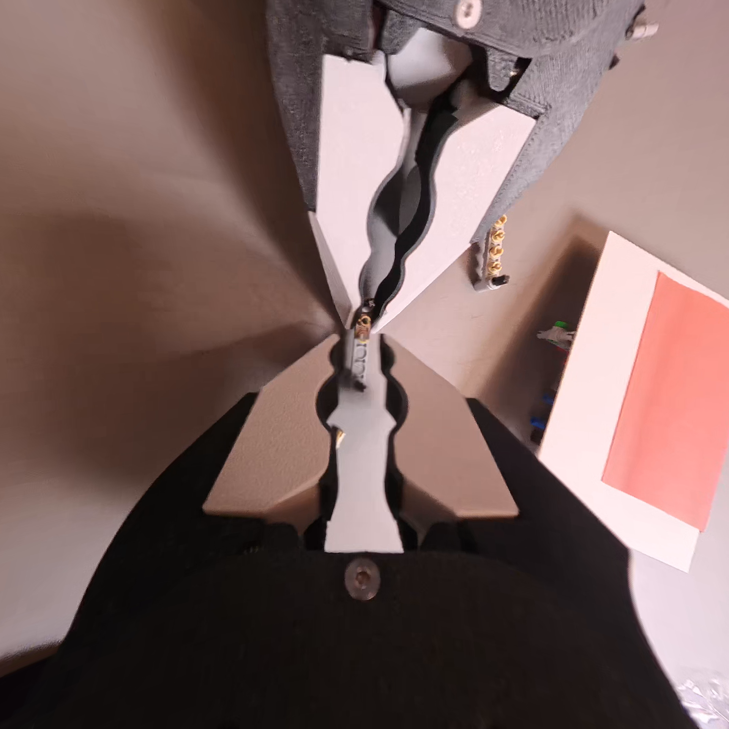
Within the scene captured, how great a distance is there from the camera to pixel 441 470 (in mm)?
72

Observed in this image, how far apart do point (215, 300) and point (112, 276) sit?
0.150 ft

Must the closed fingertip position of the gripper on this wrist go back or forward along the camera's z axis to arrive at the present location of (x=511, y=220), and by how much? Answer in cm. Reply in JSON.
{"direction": "forward", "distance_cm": 2.3}

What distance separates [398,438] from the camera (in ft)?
0.26

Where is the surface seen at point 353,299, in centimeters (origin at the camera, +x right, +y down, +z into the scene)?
(-0.5, -2.9, 13.5)

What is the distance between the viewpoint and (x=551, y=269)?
0.18 metres

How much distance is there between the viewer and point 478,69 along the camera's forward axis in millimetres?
92

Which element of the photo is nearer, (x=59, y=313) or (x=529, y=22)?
(x=529, y=22)

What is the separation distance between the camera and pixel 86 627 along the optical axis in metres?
0.05

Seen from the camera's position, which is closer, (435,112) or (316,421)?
(316,421)

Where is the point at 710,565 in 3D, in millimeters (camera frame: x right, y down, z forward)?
(262, 152, 232)

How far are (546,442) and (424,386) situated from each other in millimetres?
90

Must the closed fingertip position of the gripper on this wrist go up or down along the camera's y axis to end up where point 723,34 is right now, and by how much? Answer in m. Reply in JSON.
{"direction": "up", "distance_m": 0.189}

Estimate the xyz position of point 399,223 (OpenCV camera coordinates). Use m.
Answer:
(0.019, -0.076, 0.164)

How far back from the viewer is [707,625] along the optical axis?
23.7cm

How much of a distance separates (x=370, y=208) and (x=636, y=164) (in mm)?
194

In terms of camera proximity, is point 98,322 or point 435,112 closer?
point 435,112

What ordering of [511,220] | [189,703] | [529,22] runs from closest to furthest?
1. [189,703]
2. [529,22]
3. [511,220]

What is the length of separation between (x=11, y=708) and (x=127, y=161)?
253 millimetres

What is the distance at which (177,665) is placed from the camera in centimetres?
4.1

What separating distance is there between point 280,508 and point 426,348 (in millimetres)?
129

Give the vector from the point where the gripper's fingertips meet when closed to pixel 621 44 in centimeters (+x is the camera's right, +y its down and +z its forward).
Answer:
(14.9, -17.1, 2.4)

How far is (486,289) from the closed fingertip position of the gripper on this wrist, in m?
0.07

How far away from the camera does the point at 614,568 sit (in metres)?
0.06

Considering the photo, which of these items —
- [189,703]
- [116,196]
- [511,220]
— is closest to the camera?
[189,703]

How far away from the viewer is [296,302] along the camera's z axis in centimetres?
15.9

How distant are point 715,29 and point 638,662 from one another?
0.34 metres
